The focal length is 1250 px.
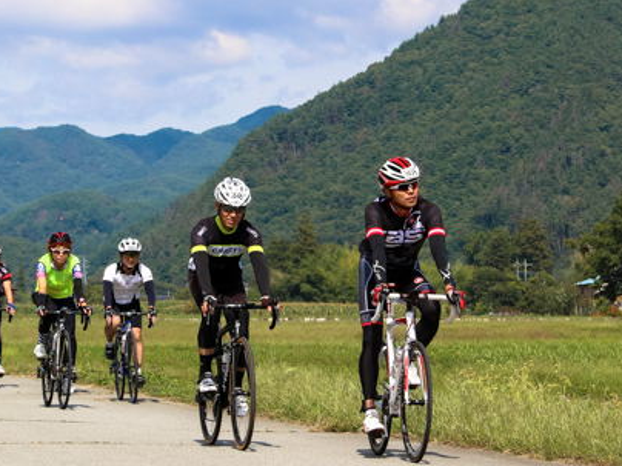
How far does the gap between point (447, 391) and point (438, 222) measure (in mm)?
4475

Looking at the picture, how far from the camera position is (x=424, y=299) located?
9397mm

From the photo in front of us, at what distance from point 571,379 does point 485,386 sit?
8.72 meters

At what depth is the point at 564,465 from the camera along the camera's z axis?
949 centimetres

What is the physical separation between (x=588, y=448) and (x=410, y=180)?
244 cm

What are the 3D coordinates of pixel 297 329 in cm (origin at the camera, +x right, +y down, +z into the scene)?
(-65, 481, 6215)

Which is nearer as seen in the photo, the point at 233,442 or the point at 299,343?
the point at 233,442

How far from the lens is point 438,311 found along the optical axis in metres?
9.39

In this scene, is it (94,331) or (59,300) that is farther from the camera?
(94,331)

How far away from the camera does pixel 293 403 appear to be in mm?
13303

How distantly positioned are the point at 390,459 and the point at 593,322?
6695 centimetres

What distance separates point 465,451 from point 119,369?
6624mm

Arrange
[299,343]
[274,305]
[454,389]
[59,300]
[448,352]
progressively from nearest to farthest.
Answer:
[274,305] < [454,389] < [59,300] < [448,352] < [299,343]

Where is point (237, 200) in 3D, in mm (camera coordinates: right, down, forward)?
(-602, -265, 10291)

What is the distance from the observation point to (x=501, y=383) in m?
15.9

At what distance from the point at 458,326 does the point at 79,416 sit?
54.6 m

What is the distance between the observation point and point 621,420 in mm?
10208

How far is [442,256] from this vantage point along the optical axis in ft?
29.4

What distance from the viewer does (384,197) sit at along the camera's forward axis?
949 cm

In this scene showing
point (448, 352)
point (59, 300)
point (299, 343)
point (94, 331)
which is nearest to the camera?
point (59, 300)

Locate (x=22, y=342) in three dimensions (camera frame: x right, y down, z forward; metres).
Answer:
(-8.13, 3.08, 35.16)

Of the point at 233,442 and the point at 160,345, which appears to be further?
the point at 160,345

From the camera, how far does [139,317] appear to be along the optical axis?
15.6 m
